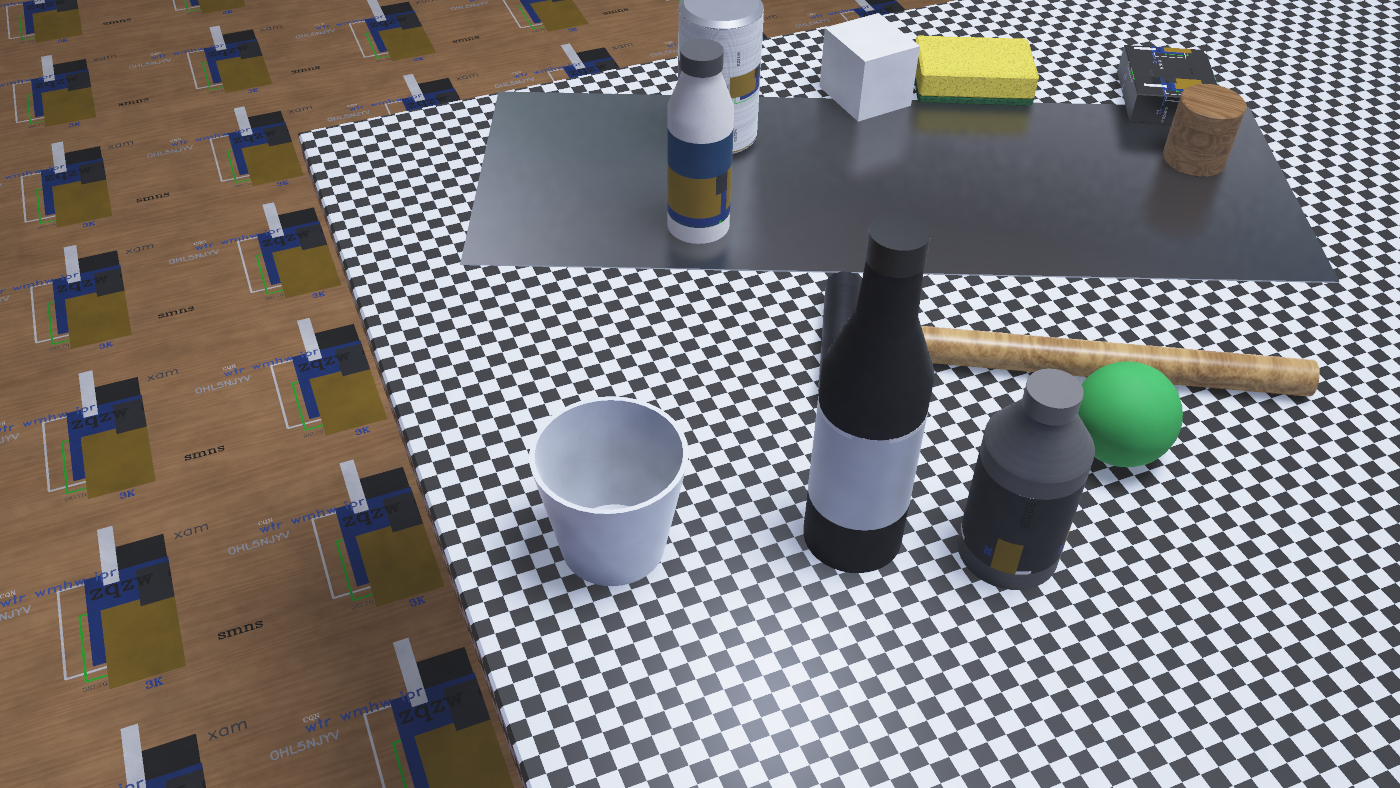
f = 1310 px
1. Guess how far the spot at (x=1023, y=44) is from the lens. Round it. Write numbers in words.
one hundred fifteen centimetres
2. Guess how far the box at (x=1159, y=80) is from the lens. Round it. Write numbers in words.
one hundred twelve centimetres
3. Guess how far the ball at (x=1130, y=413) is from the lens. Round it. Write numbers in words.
seventy-nine centimetres
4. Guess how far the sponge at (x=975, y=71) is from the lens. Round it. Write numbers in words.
one hundred twelve centimetres
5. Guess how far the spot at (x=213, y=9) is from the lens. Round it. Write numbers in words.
two hundred fifty-nine centimetres
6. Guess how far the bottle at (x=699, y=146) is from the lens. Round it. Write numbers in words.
ninety-three centimetres
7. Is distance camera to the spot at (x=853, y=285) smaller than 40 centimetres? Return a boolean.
false
